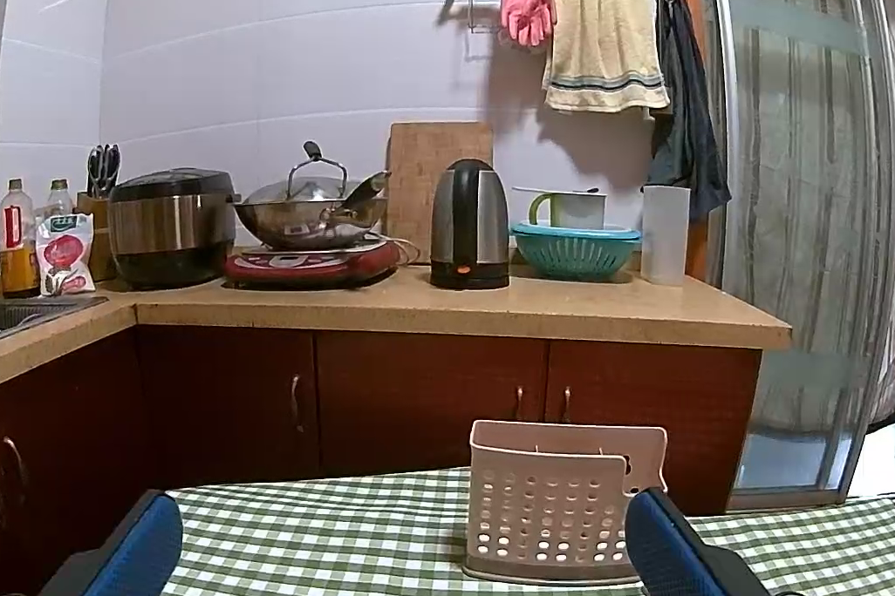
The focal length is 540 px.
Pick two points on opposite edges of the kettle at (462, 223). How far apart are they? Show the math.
Physical span ~ 14.0 cm
Edges: (432, 223), (508, 223)
Span in the image = 508 - 432 = 76 px
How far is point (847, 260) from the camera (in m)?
1.342
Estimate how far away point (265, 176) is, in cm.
137.0
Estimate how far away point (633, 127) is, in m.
1.183
